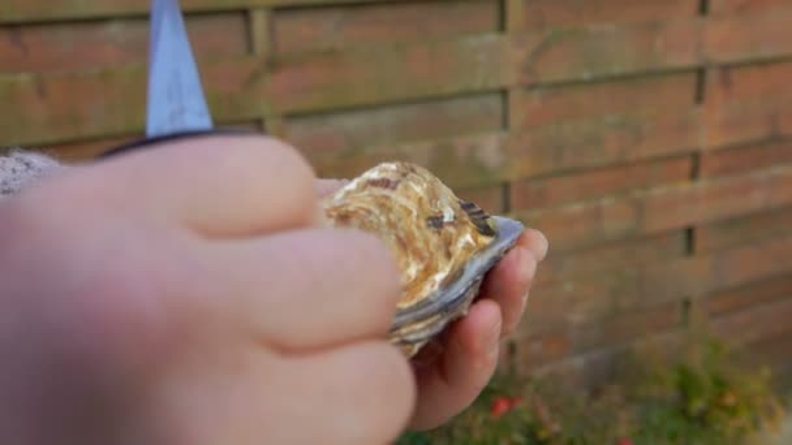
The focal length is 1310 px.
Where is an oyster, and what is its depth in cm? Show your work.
Location: (425, 243)
Edge pixels: (373, 168), (466, 309)
Size in the image = sqrt((466 - 373)**2 + (309 - 168)**2) = 169 px
Actual size ~ 5.5 cm
Distance from the camera = focal length * actual size / size in the image = 1310 * 5.5 / 169 = 42.6 cm
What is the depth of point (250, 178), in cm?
31.3
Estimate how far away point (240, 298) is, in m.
0.30
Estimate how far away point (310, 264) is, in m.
0.32
